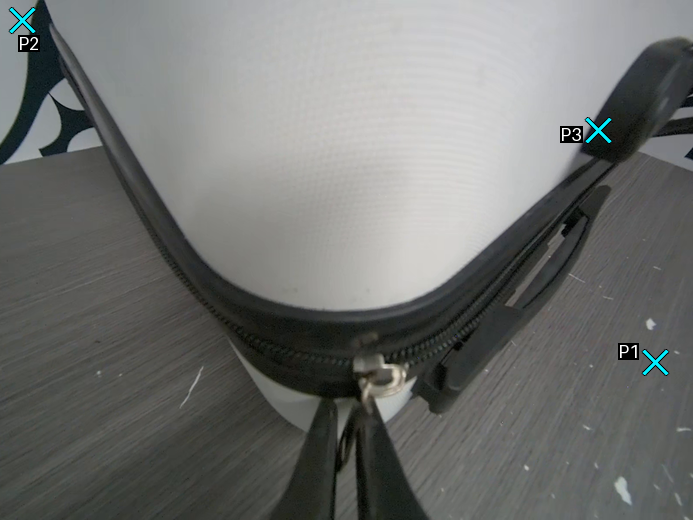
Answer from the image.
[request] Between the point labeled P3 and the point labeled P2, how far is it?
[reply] 19.9 inches
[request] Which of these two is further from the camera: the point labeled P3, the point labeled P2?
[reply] the point labeled P2
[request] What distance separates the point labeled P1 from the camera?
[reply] 8.4 inches
